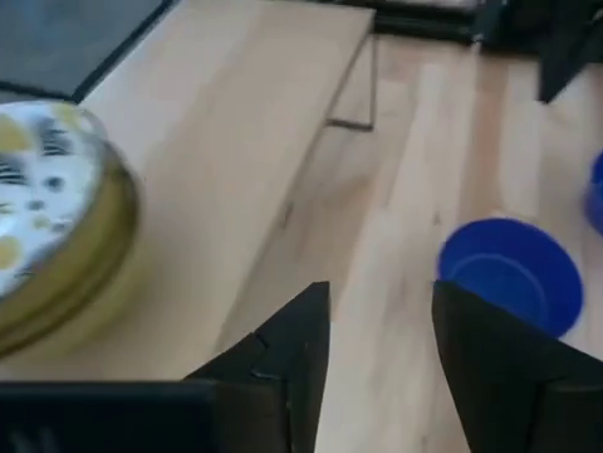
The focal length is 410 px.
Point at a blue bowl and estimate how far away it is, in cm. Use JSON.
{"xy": [503, 258], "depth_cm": 39.5}
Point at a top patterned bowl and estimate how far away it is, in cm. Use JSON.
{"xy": [25, 151], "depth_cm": 19.8}
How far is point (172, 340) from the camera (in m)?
0.21
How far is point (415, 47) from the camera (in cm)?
61.7
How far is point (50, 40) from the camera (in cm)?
231.2
